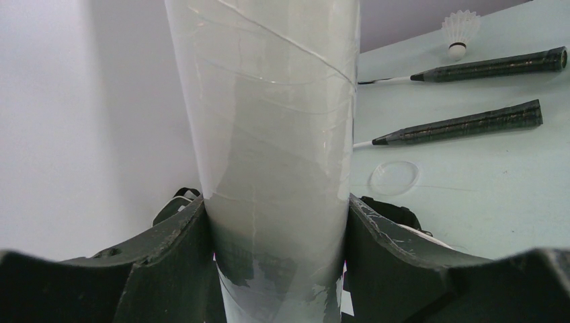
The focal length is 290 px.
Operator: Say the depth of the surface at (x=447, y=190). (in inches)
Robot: 13.6 inches
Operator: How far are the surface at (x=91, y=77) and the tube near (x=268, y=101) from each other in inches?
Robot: 26.8 inches
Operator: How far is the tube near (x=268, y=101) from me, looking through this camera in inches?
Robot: 3.2 inches
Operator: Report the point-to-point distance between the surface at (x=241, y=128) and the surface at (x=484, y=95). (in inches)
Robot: 17.9 inches
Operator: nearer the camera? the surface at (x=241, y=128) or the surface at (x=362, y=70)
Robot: the surface at (x=241, y=128)
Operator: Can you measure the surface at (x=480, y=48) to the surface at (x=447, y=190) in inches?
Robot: 12.2 inches
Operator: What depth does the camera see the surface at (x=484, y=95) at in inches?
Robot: 16.4 inches
